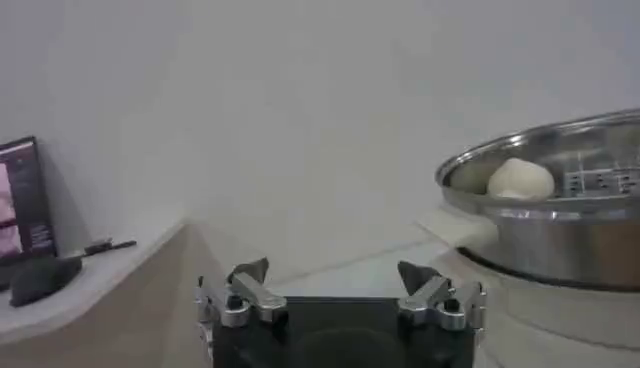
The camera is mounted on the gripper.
1. I want to know how far the spot at pixel (218, 241) is from the camera. (in m) No need to be exact.
0.73 meters.
2. I want to know how far the spot at pixel (252, 91) is from the camera. (in m) No need to be exact.
0.65 meters.
3. I want to know how far the spot at pixel (319, 162) is from the camera. (in m) No need to be exact.
0.68 meters.
4. I want to know how far the spot at pixel (158, 191) is from the camera. (in m) No need to be exact.
0.70 meters.
5. I want to know how far the spot at pixel (224, 225) is from the camera. (in m) No need to be exact.
0.72 meters.
